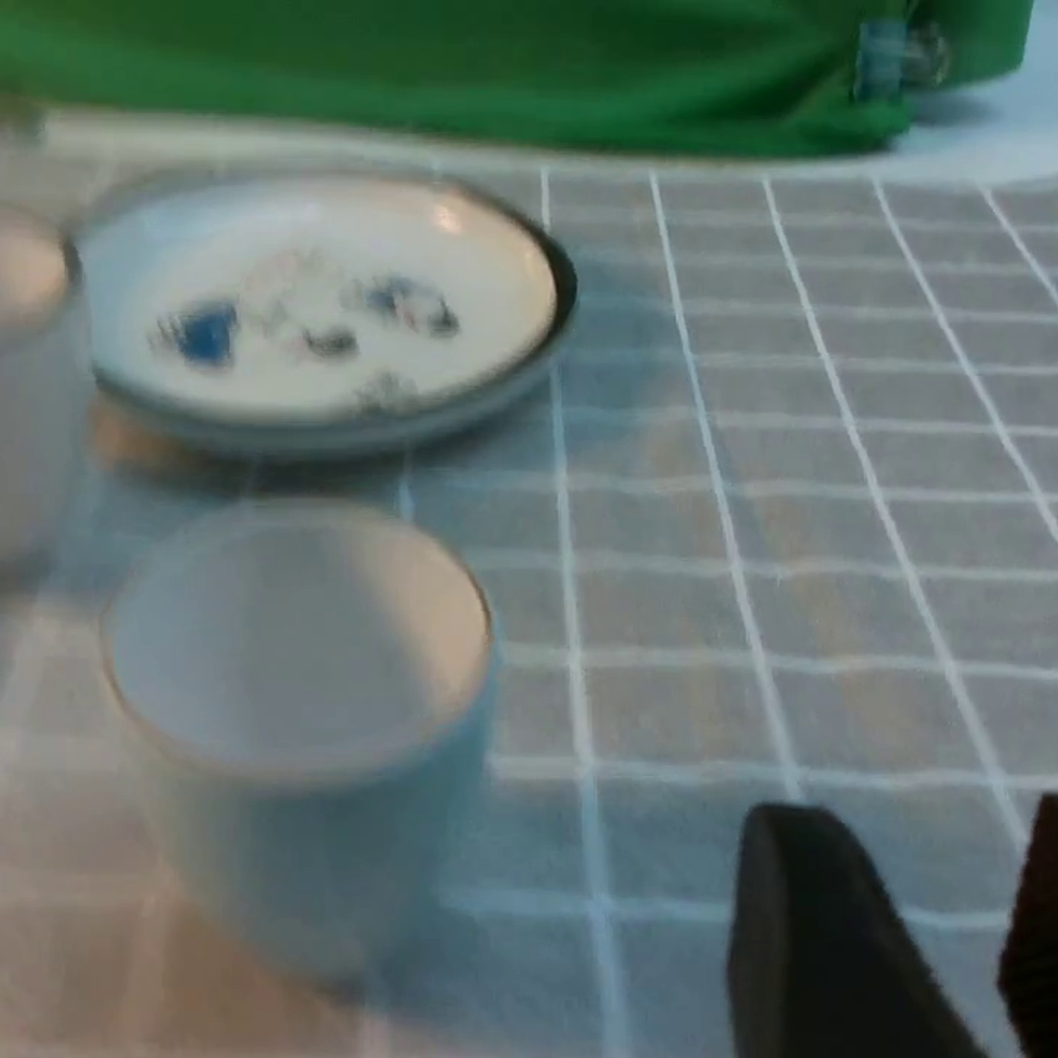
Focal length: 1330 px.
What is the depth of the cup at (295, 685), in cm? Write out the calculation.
True size ≈ 9.3 cm
Edges: (260, 952), (320, 501)
Size in the image = √((320 − 260)² + (952 − 501)²) = 455 px
Depth = focal length × true size ÷ size in the image = 1330 × 9.3 ÷ 455 = 27.2 cm
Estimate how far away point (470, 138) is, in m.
0.62
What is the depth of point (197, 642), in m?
0.28
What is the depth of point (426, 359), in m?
0.47
